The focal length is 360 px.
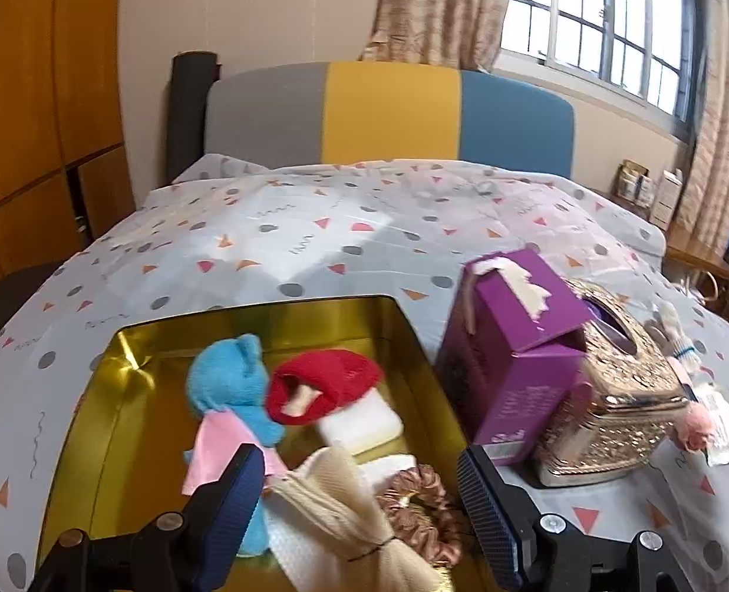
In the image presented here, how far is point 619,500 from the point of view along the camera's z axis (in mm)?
211

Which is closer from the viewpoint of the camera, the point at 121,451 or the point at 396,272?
the point at 121,451

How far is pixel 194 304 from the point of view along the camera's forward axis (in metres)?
0.411

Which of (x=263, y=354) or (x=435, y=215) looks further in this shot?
(x=435, y=215)

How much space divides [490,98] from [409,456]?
1.042 m

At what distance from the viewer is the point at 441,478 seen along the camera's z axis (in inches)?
9.19

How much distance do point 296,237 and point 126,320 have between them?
0.280 meters

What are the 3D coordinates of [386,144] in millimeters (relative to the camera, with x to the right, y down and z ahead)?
(64, -436, 973)

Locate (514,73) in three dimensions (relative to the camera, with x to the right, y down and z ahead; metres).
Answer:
(0.549, -0.857, 1.090)

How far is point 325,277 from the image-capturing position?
0.474m

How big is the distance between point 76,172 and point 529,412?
142.8 centimetres

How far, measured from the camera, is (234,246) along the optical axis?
528mm

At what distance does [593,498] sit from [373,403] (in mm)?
204

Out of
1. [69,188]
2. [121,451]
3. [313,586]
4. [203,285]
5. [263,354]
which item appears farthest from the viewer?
[69,188]

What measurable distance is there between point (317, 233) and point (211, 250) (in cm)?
17.0

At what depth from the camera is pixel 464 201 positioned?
0.787 metres

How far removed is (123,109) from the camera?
112.6 cm

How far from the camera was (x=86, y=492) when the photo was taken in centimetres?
18.1

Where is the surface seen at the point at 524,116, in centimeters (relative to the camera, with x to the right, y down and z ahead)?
(47.2, -55.7, 92.2)

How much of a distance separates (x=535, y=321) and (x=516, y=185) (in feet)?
2.343

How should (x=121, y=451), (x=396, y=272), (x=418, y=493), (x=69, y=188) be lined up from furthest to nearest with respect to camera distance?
(x=69, y=188), (x=396, y=272), (x=121, y=451), (x=418, y=493)

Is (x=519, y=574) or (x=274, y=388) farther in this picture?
(x=274, y=388)

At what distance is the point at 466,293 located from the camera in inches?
9.48
